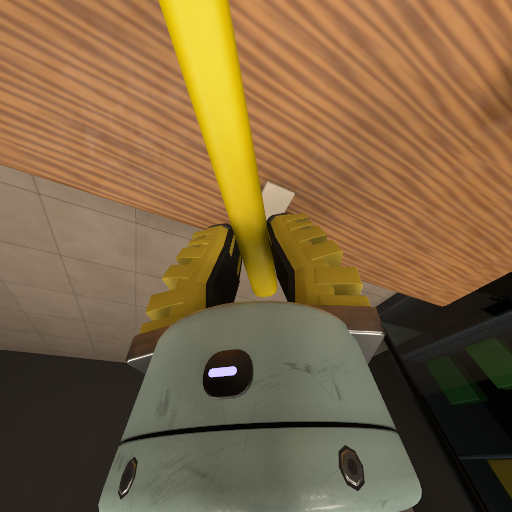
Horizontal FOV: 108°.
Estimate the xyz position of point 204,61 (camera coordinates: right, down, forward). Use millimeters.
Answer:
(-18, -66, 63)

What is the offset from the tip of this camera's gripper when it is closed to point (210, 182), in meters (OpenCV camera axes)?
(-0.096, -0.152, 0.275)

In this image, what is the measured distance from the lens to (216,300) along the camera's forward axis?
3.14 inches

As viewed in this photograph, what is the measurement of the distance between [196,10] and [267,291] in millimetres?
141

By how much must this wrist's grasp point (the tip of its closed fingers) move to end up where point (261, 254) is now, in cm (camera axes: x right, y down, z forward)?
(0.5, 0.3, 0.4)

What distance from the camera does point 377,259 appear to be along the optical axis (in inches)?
22.01

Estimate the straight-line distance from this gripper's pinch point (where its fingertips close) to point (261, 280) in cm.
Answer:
3.1

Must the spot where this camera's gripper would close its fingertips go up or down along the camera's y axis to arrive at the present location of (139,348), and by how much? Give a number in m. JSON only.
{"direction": "down", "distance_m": 0.034}

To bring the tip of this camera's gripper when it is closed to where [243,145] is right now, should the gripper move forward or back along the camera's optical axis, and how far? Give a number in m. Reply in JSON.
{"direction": "back", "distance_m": 0.038}

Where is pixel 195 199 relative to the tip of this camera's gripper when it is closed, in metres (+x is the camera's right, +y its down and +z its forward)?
(-0.136, -0.124, 0.299)

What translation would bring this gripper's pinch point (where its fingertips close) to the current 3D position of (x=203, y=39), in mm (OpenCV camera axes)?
(-15, -65, -59)

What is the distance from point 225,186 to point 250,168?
0.049 feet

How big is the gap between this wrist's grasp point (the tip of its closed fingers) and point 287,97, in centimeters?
32.2

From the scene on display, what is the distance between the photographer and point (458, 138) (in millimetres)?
350

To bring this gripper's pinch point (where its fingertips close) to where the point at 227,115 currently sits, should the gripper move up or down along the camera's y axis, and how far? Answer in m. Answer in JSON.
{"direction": "up", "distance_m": 0.051}

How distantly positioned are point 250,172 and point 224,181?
1.3 centimetres

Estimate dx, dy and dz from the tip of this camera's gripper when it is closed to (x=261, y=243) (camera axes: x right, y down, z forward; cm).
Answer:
(0.5, -0.3, -0.2)

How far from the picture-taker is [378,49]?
271 millimetres

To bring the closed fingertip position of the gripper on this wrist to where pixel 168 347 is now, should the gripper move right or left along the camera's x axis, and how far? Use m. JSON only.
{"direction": "left", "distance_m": 0.020}

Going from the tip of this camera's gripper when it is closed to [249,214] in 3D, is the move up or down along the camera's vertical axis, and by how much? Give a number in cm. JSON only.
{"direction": "up", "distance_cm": 1.8}
